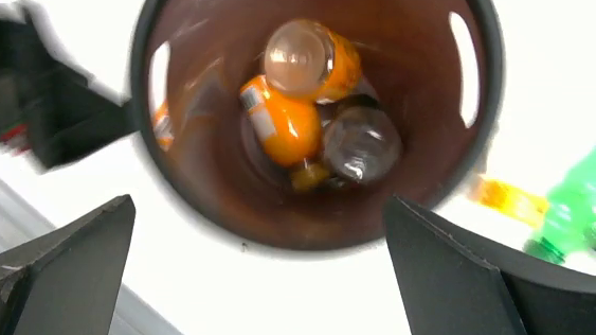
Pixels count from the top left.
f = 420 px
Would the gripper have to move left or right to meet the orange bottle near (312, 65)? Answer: right
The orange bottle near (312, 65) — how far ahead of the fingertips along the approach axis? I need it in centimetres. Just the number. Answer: 15.7
